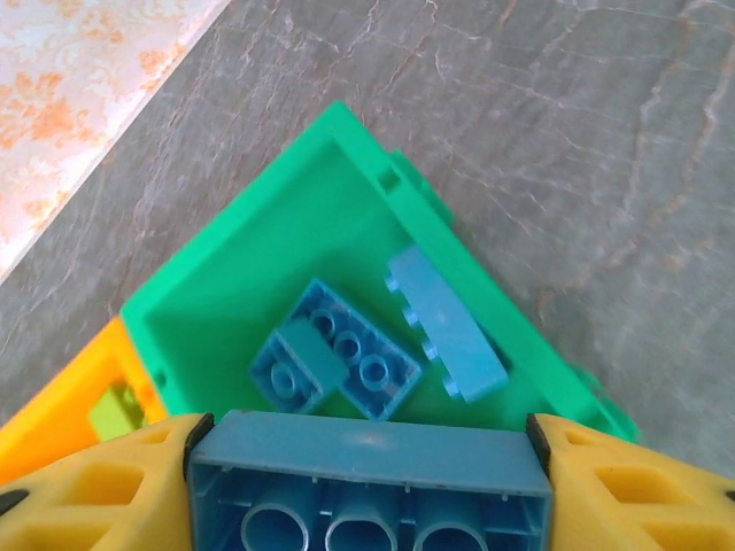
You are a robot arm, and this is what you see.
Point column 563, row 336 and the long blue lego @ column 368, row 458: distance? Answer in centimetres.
My estimate is 14.1 centimetres.
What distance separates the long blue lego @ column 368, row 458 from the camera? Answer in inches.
It's 2.9 inches away.
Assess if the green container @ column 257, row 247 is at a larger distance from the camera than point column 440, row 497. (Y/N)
Y
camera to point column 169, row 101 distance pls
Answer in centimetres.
Roughly 28.4 centimetres from the viewpoint.
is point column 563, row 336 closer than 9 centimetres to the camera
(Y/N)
N
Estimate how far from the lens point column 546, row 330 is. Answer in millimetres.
Close to 193 millimetres.
